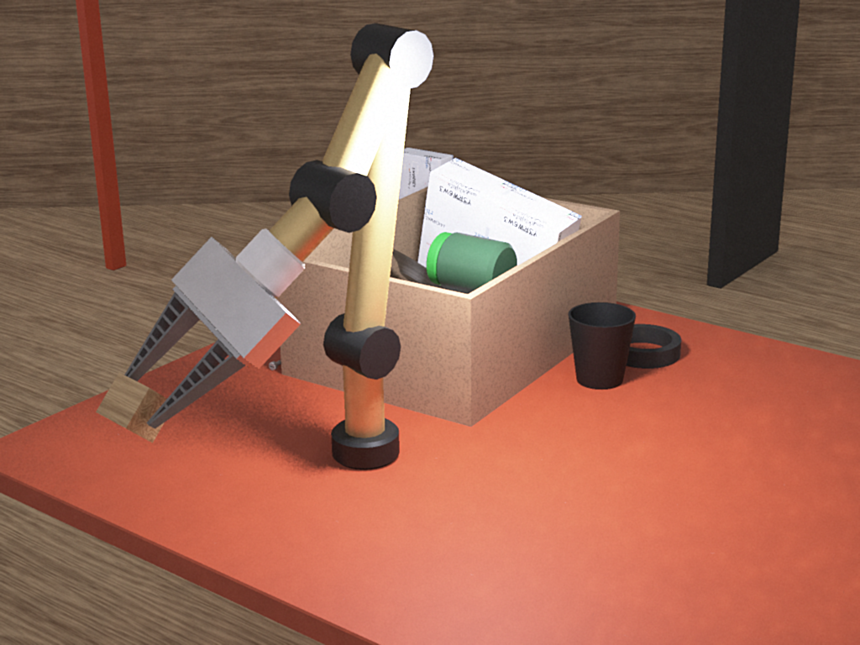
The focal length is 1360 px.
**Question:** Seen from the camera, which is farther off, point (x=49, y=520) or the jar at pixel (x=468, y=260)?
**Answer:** Point (x=49, y=520)

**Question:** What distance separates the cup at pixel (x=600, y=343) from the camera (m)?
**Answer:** 1.74 metres

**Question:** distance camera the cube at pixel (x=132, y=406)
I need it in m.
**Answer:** 1.35 metres

